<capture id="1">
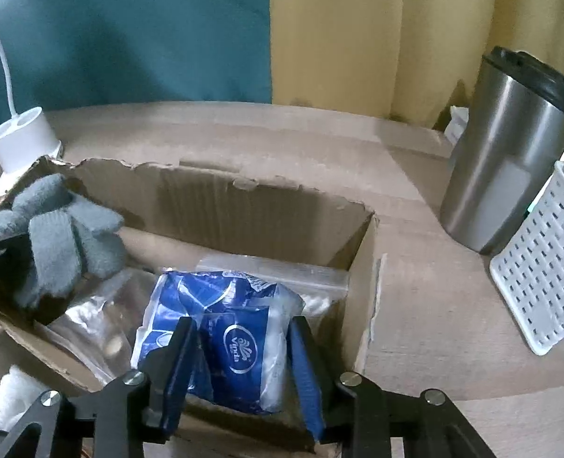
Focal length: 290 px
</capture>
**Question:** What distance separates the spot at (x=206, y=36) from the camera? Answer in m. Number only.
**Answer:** 0.303

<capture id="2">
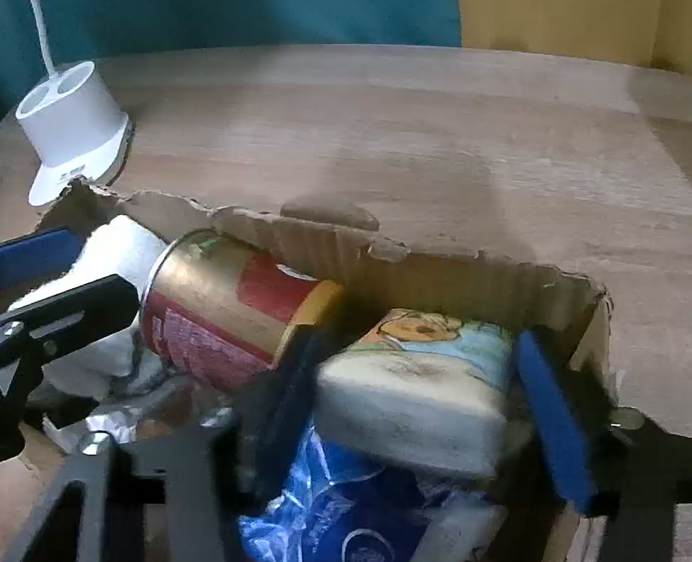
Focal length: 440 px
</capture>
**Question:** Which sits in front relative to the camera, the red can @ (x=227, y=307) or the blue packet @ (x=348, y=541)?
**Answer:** blue packet

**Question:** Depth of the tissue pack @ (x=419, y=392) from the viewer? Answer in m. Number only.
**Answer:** 0.099

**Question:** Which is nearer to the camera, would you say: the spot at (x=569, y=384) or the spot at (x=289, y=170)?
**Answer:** spot at (x=569, y=384)

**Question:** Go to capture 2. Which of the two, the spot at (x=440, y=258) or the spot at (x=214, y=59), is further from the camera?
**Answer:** spot at (x=214, y=59)

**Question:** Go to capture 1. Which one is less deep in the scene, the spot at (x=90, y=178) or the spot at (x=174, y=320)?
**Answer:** spot at (x=174, y=320)

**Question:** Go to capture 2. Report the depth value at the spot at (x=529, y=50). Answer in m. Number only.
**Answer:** 0.299

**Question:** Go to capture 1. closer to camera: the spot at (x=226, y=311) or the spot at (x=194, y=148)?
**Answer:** spot at (x=226, y=311)

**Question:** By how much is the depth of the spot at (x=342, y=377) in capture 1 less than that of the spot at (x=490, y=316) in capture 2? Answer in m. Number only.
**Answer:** 0.065

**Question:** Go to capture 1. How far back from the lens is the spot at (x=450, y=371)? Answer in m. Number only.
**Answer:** 0.153

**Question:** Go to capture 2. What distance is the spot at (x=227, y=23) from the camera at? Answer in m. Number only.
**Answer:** 0.372

